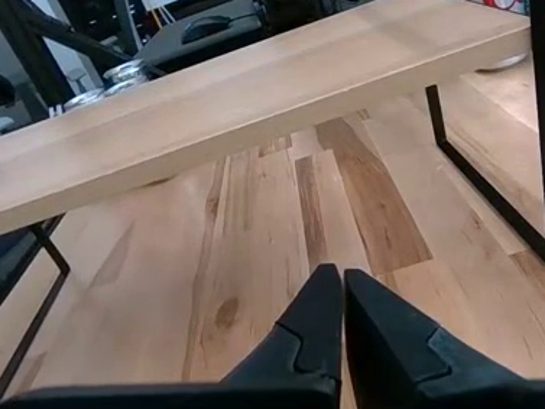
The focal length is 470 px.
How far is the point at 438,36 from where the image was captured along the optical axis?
0.769ft

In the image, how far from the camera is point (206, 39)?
1.10m

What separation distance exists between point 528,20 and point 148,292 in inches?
13.32

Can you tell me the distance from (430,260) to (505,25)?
16.0cm

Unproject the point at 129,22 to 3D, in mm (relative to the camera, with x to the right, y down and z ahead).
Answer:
(-892, -1144, 2998)

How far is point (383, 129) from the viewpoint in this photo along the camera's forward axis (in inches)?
20.15

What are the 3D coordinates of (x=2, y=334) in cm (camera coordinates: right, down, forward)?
(-24.0, 11.6, 43.3)

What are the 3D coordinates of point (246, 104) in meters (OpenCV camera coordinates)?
(-0.013, -0.053, 0.252)

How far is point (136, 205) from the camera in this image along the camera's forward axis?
57.0cm

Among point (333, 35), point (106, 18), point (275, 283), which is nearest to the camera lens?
point (333, 35)

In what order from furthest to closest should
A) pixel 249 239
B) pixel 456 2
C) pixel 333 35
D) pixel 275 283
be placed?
pixel 249 239
pixel 275 283
pixel 333 35
pixel 456 2

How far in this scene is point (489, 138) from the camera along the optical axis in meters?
0.42

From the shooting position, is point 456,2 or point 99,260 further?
point 99,260

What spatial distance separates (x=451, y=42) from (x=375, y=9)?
0.473ft

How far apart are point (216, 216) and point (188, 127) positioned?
232 mm

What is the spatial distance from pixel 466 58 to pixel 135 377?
0.924ft

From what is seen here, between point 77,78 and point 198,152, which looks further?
point 77,78

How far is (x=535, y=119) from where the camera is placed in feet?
1.37

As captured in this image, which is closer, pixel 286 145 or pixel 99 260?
pixel 99 260

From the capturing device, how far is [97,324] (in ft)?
1.29

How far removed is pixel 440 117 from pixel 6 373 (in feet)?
1.44

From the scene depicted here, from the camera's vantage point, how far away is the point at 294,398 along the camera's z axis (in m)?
0.04

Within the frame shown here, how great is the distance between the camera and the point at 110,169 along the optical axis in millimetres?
240
